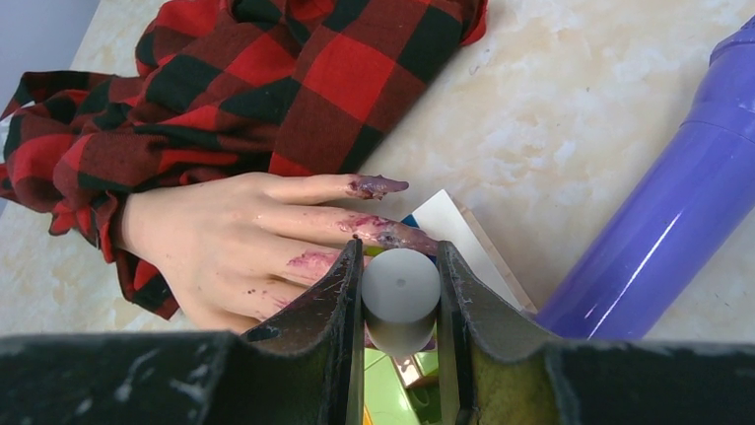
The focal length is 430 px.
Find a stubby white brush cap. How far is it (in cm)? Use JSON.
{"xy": [401, 280], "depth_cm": 11.9}
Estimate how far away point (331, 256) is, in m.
0.176
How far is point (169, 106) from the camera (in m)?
0.249
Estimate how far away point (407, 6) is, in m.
0.242
